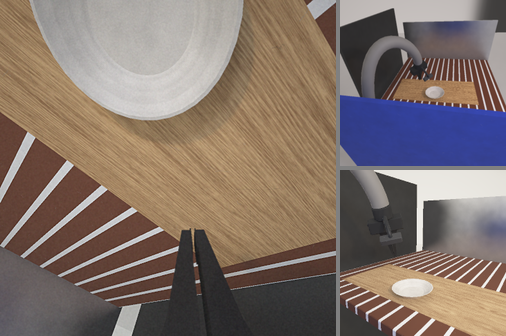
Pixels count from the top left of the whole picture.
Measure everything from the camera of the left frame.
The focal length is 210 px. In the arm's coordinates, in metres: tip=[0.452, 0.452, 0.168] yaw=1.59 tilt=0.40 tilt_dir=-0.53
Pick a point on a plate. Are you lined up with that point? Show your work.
Plate: at (141, 50)
Spot straight below the gripper: (208, 146)
Error right in the picture ≈ -0.063 m
Error up in the picture ≈ 0.089 m
Picture right, in the arm's axes = (cos(yaw), sin(yaw)) = (cos(1.59), sin(1.59)) = (-0.019, 1.000)
Picture up, in the arm's axes = (-sin(yaw), cos(yaw)) = (-1.000, -0.019)
Move = error right · picture right + error up · picture up = -0.063 · (-0.019, 1.000) + 0.089 · (-1.000, -0.019) = (-0.088, -0.065) m
New position = tip + move = (0.452, 0.452) + (-0.088, -0.065) = (0.364, 0.387) m
Distance to move = √((-0.088)² + (-0.065)²) = 0.109 m
Lined up (within 0.02 m)? 0.109 ≥ 0.02, so no
